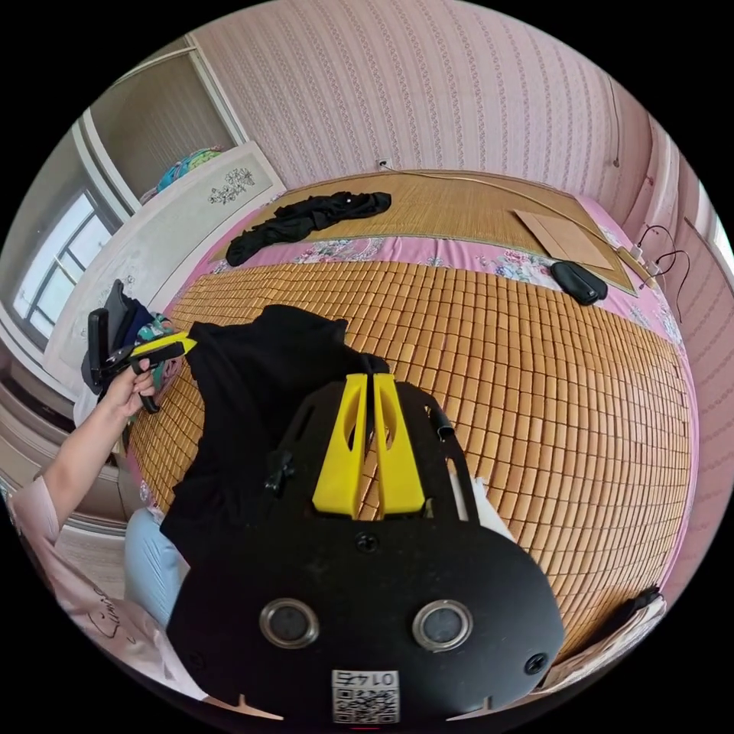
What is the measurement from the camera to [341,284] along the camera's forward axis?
45.6cm

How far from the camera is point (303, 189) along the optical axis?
3.223ft

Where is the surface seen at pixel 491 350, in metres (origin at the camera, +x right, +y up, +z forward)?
(0.198, 0.036, 0.308)

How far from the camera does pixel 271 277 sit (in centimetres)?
55.1

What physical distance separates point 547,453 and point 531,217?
691 millimetres

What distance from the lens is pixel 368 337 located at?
1.228 ft

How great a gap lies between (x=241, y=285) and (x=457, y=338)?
2.148ft

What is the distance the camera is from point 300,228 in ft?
1.973

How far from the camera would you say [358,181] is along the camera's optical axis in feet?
2.701

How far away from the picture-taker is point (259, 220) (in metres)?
0.873

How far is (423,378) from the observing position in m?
0.317

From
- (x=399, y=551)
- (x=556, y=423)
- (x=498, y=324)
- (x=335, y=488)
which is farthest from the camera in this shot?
(x=498, y=324)

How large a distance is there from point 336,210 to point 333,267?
0.326 meters

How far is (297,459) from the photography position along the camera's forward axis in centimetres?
7.0

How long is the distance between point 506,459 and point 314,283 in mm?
525

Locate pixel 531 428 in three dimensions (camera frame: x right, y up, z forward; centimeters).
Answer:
(22.9, -7.7, 24.2)

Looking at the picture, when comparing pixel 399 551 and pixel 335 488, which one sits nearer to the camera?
pixel 399 551

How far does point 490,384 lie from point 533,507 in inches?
7.30

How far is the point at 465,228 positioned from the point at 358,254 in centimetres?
30.6

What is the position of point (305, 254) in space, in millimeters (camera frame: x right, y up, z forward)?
(-188, 357, 568)

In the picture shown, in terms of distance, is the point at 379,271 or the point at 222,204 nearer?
the point at 379,271

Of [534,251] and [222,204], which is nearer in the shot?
[534,251]

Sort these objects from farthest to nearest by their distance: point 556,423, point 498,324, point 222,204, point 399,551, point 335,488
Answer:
point 222,204, point 498,324, point 556,423, point 335,488, point 399,551
